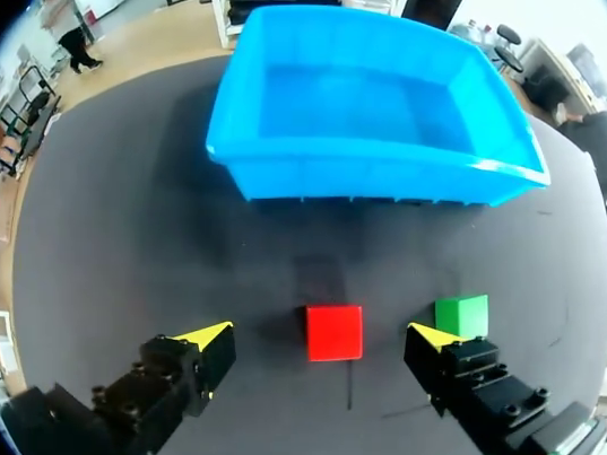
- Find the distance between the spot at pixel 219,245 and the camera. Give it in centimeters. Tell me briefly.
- About 15.7 cm.
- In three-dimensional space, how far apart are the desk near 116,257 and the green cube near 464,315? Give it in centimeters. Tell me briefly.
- Estimated: 25.8 cm.
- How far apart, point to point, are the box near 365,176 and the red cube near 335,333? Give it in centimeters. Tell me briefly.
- Straight line: 8.7 cm.
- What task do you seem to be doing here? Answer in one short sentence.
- I seem to be picking up cubes to put them in the blue bin.
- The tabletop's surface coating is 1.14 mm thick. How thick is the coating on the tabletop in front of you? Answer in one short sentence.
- The tabletop's coating is 1.14 mm thick.
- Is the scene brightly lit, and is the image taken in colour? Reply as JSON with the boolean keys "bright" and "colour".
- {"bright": true, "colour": true}
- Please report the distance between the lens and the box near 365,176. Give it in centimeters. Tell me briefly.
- 12.7 cm.
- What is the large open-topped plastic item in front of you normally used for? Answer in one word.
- Storage
